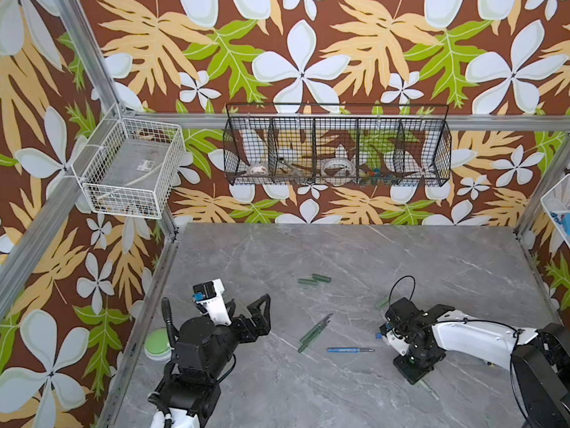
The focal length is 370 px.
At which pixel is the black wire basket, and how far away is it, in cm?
(273, 147), 98.7 cm
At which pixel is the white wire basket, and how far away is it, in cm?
(130, 167), 87.1 cm
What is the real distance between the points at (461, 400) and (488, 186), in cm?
65.2
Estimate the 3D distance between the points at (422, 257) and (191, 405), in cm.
83.3
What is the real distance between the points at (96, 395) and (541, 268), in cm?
130.7
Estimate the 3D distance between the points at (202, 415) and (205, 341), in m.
0.117
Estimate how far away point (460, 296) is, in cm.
107.0
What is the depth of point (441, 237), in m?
1.229
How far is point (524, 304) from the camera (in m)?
1.057
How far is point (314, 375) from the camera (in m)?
0.915
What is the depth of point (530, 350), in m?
0.492
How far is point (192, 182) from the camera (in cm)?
113.0
